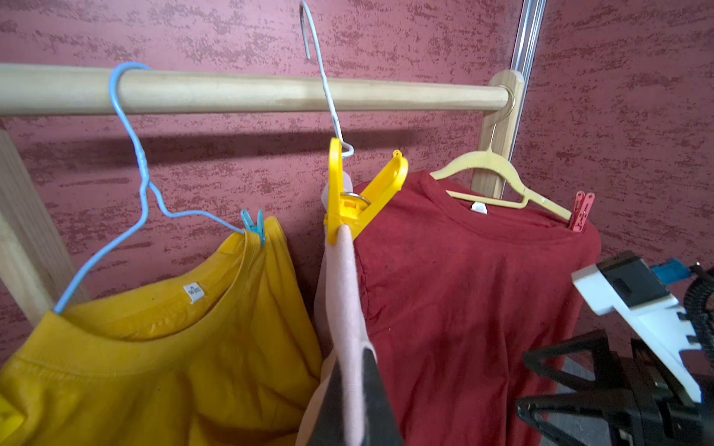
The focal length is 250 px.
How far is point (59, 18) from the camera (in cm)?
25.0
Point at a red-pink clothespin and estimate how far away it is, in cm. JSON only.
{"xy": [584, 200], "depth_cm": 36.1}
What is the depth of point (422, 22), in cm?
45.3
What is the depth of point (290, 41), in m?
0.356
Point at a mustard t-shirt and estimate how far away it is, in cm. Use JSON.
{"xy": [147, 367], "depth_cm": 18.4}
